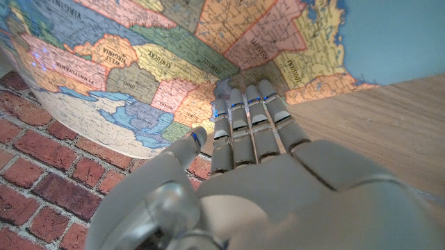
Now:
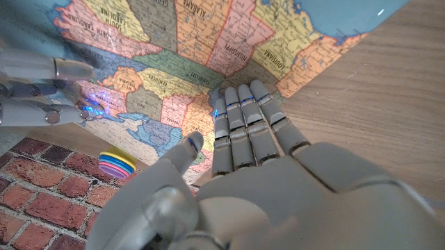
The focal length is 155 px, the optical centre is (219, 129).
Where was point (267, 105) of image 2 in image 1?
moved
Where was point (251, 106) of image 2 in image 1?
moved
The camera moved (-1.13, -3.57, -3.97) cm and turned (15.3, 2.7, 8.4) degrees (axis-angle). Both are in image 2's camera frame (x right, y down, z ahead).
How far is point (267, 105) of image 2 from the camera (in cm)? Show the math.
In image 1: it moved, so can't triangulate
Estimated depth: about 11.0 cm
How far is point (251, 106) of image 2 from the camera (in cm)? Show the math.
In image 1: it moved, so can't triangulate
Estimated depth: about 11.5 cm
